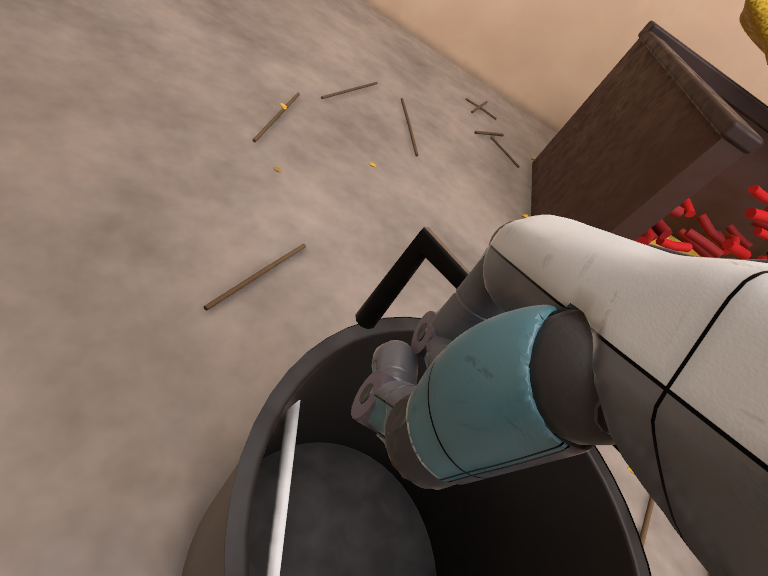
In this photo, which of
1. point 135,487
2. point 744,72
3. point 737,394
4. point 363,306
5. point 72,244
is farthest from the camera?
point 744,72

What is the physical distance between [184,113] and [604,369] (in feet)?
3.247

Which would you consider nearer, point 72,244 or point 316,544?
point 316,544

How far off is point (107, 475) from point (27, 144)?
1.770 feet

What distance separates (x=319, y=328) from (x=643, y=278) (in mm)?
642

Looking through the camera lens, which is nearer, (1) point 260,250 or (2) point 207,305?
(2) point 207,305

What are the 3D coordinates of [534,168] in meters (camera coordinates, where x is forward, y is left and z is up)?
(1.546, -0.550, 0.437)

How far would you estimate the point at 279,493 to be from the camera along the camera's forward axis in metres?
0.325

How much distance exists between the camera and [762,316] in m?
0.063

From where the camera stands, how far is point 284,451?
0.345m

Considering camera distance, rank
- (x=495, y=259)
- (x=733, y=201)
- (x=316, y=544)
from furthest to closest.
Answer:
(x=733, y=201) → (x=316, y=544) → (x=495, y=259)

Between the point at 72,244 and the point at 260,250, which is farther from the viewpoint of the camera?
the point at 260,250

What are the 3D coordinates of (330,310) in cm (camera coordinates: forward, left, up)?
(73.5, 9.3, -3.9)

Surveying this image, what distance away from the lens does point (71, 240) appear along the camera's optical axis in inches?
23.62

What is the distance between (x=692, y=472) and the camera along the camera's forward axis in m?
0.063

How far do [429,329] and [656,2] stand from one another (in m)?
2.059

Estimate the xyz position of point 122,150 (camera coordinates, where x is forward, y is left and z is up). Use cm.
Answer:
(74.1, 45.8, 24.1)

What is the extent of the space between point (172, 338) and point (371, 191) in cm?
58.5

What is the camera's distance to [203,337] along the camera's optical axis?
60.2 cm

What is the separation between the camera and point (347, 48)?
1469mm

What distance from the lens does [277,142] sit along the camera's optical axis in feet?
3.146

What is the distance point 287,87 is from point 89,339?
0.850m

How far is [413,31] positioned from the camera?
6.163 ft
